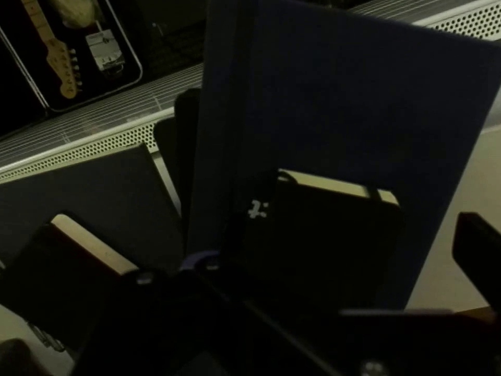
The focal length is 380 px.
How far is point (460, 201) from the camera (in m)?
0.250
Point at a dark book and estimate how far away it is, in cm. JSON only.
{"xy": [347, 97], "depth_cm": 18.4}
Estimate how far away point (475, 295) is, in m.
0.282
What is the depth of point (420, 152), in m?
0.195
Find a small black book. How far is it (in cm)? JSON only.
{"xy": [57, 282], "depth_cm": 26.9}
